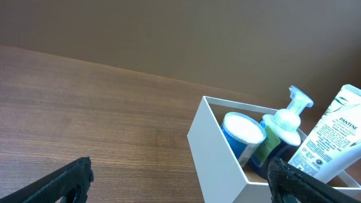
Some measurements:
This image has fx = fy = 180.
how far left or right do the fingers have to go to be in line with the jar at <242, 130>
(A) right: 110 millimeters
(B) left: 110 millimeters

(A) right: 110 millimeters

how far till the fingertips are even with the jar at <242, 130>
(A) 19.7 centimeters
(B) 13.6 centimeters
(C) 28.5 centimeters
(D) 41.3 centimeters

(A) 19.7 centimeters

